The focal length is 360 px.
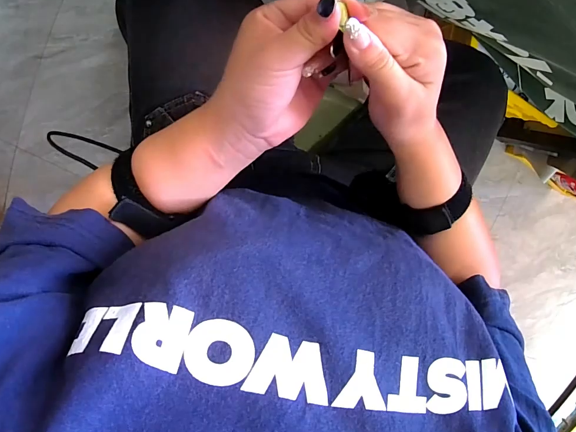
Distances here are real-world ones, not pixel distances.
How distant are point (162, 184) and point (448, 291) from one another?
20.2cm

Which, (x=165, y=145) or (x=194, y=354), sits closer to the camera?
(x=194, y=354)

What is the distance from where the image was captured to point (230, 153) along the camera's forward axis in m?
0.23

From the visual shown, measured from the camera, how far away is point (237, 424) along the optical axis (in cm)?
14.3

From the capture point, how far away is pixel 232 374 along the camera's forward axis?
15.5 cm

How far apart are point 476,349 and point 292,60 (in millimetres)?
201

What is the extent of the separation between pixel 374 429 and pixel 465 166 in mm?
358

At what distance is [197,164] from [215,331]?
0.362 ft

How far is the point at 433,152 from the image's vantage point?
9.13 inches

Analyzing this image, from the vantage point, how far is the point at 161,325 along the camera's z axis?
154mm

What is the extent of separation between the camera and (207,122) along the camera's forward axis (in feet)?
0.70

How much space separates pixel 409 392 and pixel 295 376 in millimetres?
66

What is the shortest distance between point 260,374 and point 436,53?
0.18 metres

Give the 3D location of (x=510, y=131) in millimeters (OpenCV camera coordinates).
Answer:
(777, -256, 1040)

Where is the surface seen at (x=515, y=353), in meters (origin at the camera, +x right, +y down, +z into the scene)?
(0.186, 0.107, 0.228)

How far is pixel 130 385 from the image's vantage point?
13.4cm

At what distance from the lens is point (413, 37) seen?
16.9 cm

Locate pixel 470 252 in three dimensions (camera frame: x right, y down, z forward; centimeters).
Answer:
(15.6, 3.2, 27.6)

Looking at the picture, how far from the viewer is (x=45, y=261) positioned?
0.584 feet
